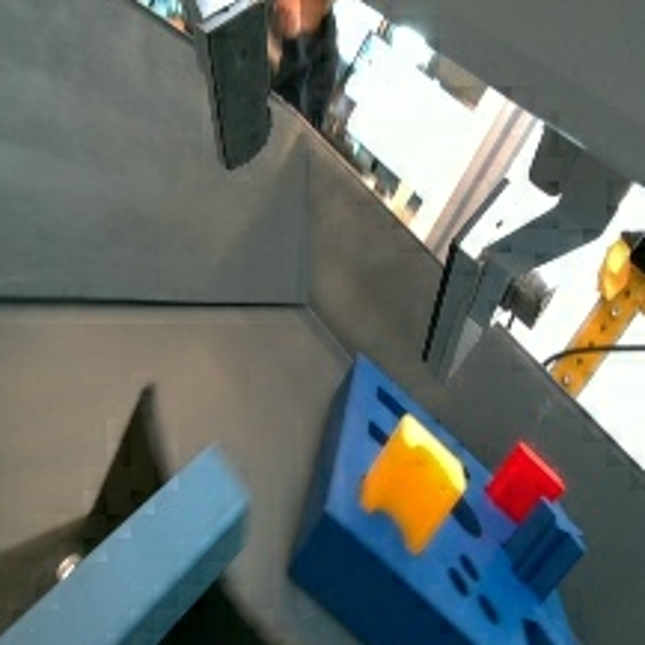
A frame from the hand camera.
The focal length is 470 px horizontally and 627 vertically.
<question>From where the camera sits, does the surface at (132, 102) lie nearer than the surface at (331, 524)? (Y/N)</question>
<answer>N</answer>
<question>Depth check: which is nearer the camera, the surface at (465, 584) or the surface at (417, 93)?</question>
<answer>the surface at (465, 584)</answer>
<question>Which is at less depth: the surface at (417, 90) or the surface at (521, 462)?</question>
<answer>the surface at (521, 462)</answer>
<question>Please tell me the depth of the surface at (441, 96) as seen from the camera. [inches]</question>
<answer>88.9 inches</answer>
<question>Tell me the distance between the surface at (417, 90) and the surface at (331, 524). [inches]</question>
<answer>90.1 inches</answer>
